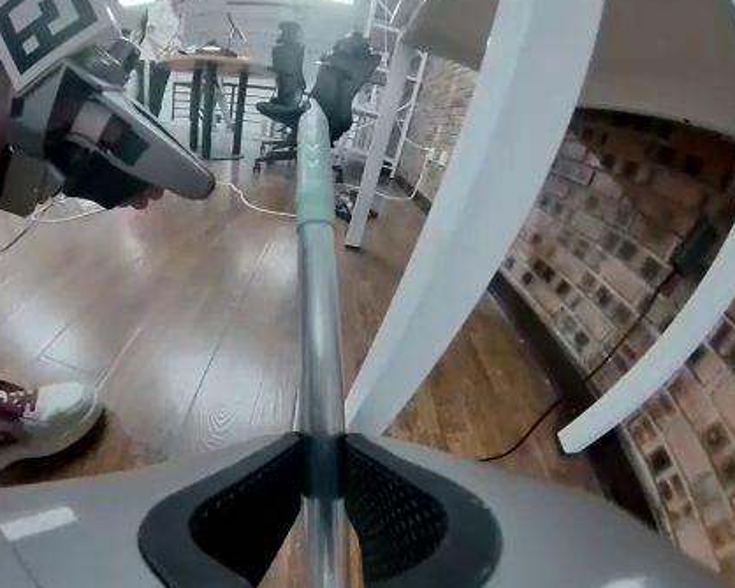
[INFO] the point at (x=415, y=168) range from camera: 207.7 centimeters.
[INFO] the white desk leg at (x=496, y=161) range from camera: 15.2 centimeters.
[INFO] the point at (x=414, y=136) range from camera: 226.5 centimeters.
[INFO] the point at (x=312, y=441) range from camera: 9.7 centimeters.
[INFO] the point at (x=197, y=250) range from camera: 67.1 centimeters.
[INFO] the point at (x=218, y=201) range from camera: 102.6 centimeters.
